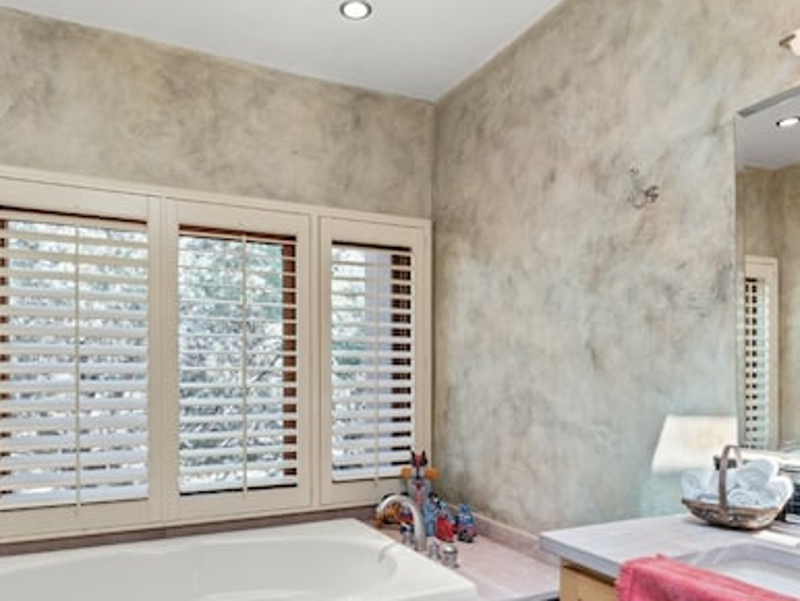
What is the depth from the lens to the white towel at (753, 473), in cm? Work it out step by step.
Opposite edges: (728, 478), (778, 470)
Real size across the view ≈ 13.4 cm
Size in pixels = √((778 − 728)² + (478 − 470)²) = 51 px
Focal length ≈ 620 px
Distance from the camera = focal length × real size / size in pixels = 620 × 13.4 / 51 = 162.9 cm
